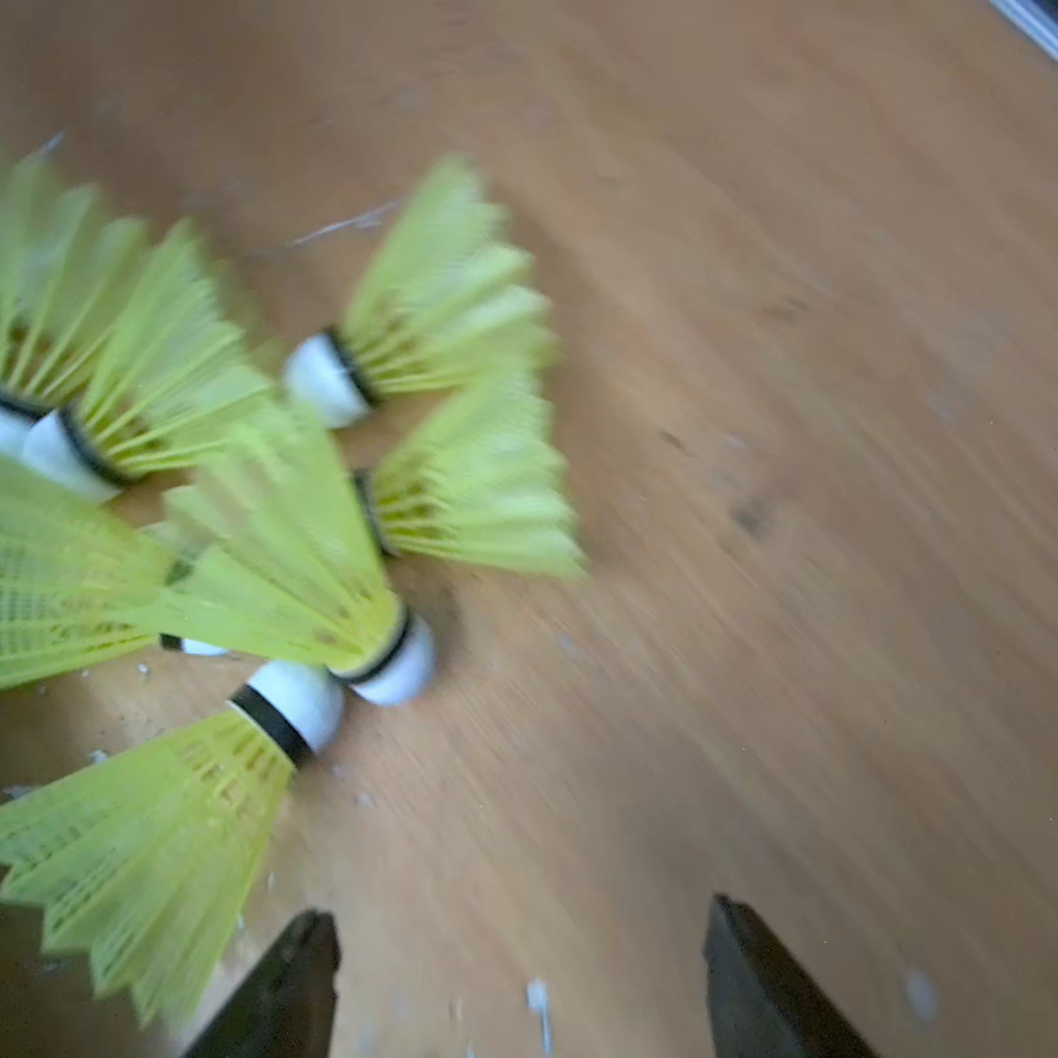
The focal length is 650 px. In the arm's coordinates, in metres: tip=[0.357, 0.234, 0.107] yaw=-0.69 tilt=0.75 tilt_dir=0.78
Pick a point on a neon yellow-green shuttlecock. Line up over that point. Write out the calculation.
Neon yellow-green shuttlecock: at (465, 493)
Going straight down, the gripper lands at: (467, 866)
Offset right in the picture ≈ -0.004 m
Offset up in the picture ≈ 0.091 m
Picture right, in the arm's axes = (cos(yaw), sin(yaw)) = (cos(-0.69), sin(-0.69)) = (0.771, -0.637)
Picture up, in the arm's axes = (-sin(yaw), cos(yaw)) = (0.637, 0.771)
Move = offset right · picture right + offset up · picture up = -0.004 · (0.771, -0.637) + 0.091 · (0.637, 0.771) = (0.055, 0.073) m
New position = tip + move = (0.357, 0.234) + (0.055, 0.073) = (0.412, 0.307) m
Distance to move = √(0.055² + 0.073²) = 0.091 m
Lined up to begin with (within 0.02 m)? 0.091 ≥ 0.02, so no
